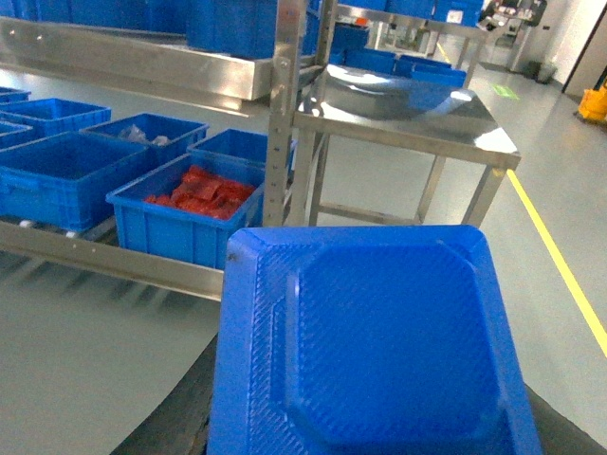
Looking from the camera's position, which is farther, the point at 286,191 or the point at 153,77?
the point at 286,191

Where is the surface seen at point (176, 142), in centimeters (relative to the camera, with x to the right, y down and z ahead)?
(-54.4, -38.0, 154.1)

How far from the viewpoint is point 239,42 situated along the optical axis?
44.85 inches

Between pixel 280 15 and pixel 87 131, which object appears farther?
pixel 87 131

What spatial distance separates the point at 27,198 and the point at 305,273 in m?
1.300

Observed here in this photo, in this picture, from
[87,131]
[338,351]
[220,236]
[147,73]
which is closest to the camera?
[338,351]

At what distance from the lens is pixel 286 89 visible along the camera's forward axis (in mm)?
849

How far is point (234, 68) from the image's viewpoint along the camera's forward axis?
721 mm

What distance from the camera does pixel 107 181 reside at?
1173 millimetres

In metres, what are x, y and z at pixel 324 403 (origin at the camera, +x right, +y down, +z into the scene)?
(0.002, 0.027, 0.062)

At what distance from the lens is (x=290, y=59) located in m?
0.810

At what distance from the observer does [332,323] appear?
0.064 metres

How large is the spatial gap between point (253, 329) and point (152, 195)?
4.008ft

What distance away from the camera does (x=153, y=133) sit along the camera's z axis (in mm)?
1838

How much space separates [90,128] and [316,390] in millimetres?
1753

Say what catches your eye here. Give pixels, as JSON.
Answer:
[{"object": "open blue bin", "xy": [57, 174]}]

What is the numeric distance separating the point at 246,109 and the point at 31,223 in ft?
2.634

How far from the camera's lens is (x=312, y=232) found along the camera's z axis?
70 mm
